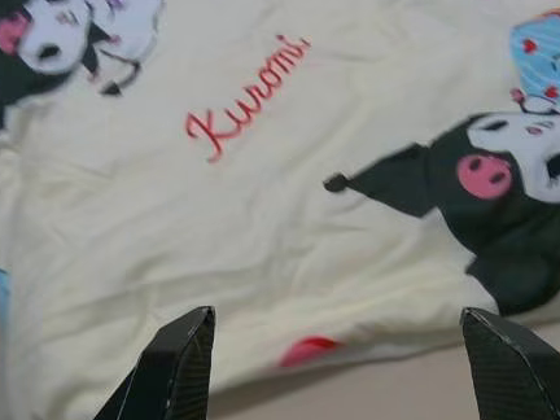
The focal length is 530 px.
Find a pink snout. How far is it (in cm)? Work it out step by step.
Position in the image: (486, 178)
Edges: (458, 176), (511, 176)
Apparent span = 511 − 458 = 53 px
Real span ≈ 3.9 cm
Distance = focal length × real span ÷ apparent span = 530 × 3.9 ÷ 53 = 39.0 cm
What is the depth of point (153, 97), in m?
0.449
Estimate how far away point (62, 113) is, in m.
0.457
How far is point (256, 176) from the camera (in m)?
0.412
